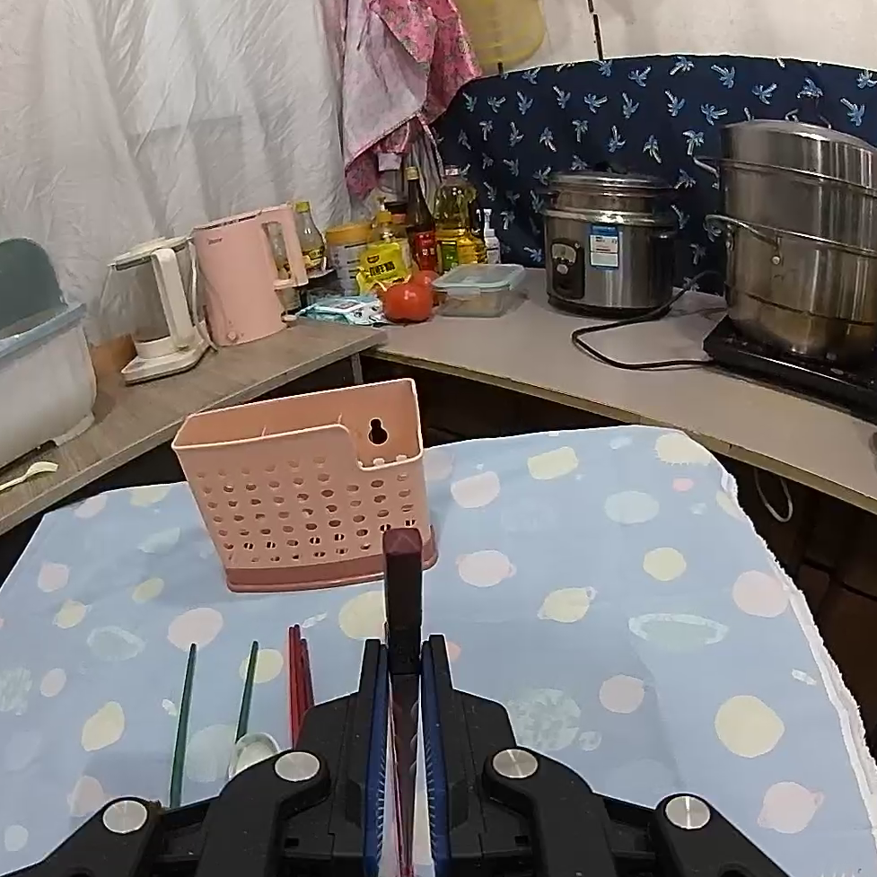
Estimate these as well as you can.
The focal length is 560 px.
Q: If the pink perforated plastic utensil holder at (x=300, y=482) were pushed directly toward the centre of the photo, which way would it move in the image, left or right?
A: Right.
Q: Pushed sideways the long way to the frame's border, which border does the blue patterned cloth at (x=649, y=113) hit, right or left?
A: Left.
